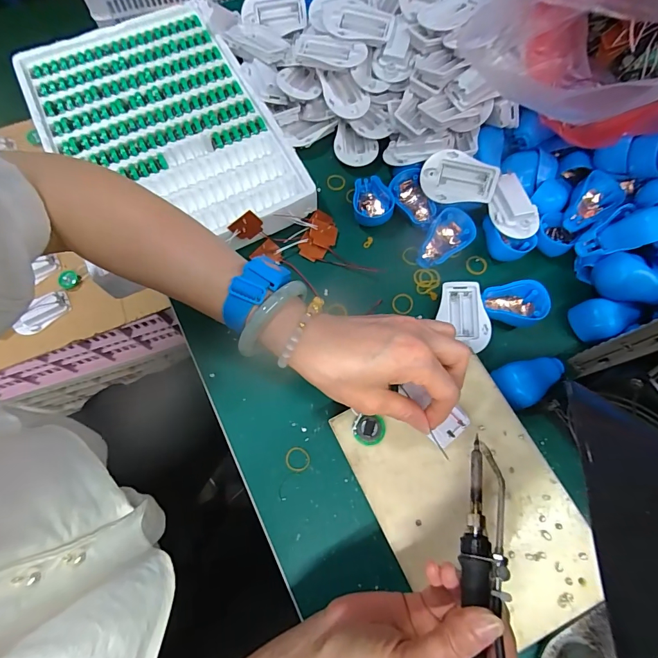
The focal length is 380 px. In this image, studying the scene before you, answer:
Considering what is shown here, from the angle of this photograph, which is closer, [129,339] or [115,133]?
[115,133]

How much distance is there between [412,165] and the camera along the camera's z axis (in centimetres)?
43.5

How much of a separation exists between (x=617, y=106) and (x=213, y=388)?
16.65 inches

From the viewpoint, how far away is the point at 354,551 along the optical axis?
34.2cm

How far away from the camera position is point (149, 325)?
2.484ft

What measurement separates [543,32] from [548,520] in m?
0.458

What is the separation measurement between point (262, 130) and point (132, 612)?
1.525ft

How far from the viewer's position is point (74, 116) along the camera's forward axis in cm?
45.1

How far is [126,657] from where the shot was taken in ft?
0.694

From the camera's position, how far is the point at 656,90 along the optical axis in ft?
0.902

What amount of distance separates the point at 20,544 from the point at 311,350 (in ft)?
0.594

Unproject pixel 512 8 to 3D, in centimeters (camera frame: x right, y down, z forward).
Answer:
(17.6, -30.7, 36.7)

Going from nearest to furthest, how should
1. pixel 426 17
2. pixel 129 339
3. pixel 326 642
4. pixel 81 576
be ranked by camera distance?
pixel 81 576, pixel 326 642, pixel 426 17, pixel 129 339

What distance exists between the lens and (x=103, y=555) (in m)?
0.239

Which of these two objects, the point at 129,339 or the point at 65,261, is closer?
the point at 65,261

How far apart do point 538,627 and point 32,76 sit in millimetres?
772

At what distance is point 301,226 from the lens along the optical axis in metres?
0.430

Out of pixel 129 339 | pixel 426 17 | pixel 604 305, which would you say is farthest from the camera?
pixel 129 339

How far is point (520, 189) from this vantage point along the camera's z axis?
16.44 inches

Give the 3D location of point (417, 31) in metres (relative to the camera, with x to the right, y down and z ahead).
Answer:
(0.100, -0.335, 0.430)

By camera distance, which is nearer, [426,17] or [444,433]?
[444,433]

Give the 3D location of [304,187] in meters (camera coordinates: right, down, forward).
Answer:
(-0.027, -0.155, 0.419)

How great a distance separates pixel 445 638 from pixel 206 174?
0.462 meters
